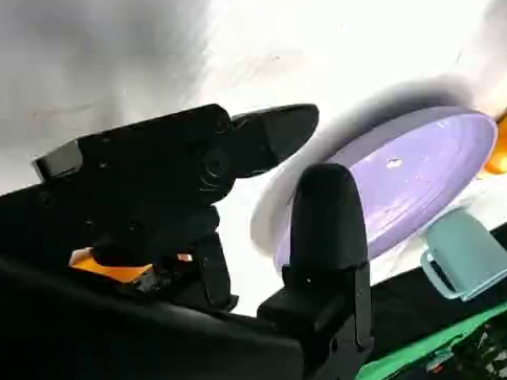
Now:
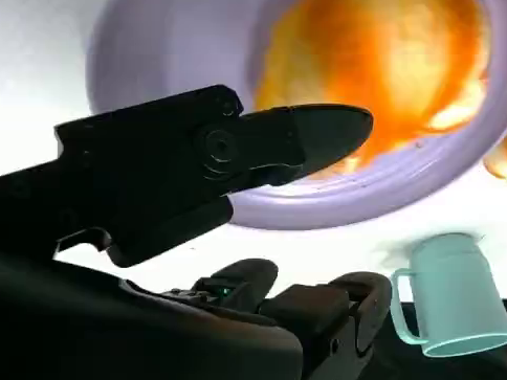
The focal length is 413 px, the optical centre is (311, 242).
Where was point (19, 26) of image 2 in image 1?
[221, 231]
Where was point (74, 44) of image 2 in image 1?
[247, 226]
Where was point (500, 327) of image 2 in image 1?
[506, 264]
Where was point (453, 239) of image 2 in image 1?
[451, 216]
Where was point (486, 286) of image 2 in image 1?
[486, 240]
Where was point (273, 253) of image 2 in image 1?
hidden
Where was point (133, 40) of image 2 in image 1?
[280, 210]
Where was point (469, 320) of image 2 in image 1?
[486, 268]
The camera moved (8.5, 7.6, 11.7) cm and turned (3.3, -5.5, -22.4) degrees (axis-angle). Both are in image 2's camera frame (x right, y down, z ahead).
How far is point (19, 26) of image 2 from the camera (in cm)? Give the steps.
Same point in image 1: (221, 231)
Lens distortion: small
Corrected for the turn = (221, 231) rotated by (-3.3, 5.5, 22.4) degrees = (267, 229)
Shift in x = 267 − 19 = 248 px
Pixels from centre = 267 − 311 = -44 px
Depth = (focal length × move right − pixels from centre × move ahead) / shift = (413 × 8.5 − (-44) × 11.7) / 248 = (3510.5 − (-514.8)) / 248 = 4025.3 / 248 = 16.2 cm
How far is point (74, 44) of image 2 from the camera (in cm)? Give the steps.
Same point in image 1: (247, 226)
Lens distortion: small
Corrected for the turn = (247, 226) rotated by (-3.3, 5.5, 22.4) degrees = (292, 234)
Shift in x = 292 − 74 = 218 px
Pixels from centre = 292 − 311 = -19 px
Depth = (focal length × move right − pixels from centre × move ahead) / shift = (413 × 8.5 − (-19) × 11.7) / 218 = (3510.5 − (-222.3)) / 218 = 3732.8 / 218 = 17.1 cm
